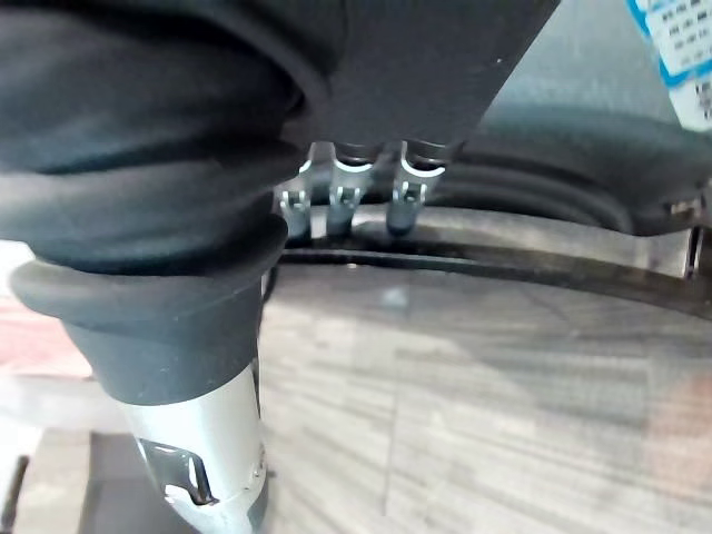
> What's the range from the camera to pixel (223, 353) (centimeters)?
6.8
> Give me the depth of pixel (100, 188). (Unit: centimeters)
4.2
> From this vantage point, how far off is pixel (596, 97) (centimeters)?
14.7
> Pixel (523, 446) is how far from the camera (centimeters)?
12.8
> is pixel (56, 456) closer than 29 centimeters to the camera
Yes
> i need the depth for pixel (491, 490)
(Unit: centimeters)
12.3
